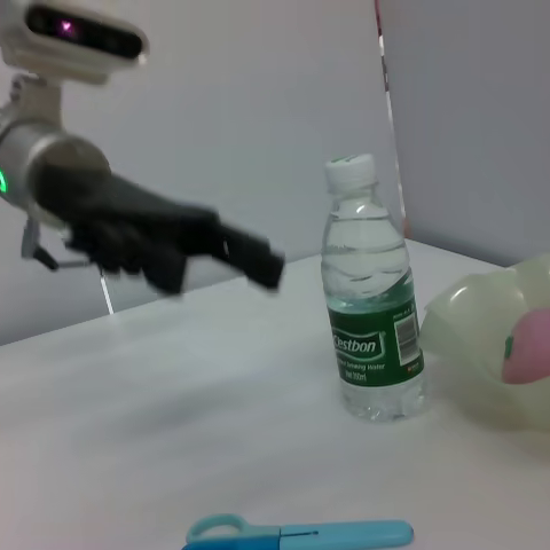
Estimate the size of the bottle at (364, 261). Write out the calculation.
Physical size ≈ 17.8 cm
Endpoints: (347, 158), (391, 420)
Size in the image = √((391 − 347)² + (420 − 158)²) = 266 px
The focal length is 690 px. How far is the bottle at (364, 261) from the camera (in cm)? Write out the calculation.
Distance = focal length × physical size / size in the image = 690 × 17.8 / 266 = 46.2 cm
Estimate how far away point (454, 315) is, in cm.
51.6
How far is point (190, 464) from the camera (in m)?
0.477
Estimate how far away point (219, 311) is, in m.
0.773
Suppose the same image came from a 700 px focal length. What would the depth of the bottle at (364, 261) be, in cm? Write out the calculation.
Distance = focal length × physical size / size in the image = 700 × 17.8 / 266 = 46.8 cm
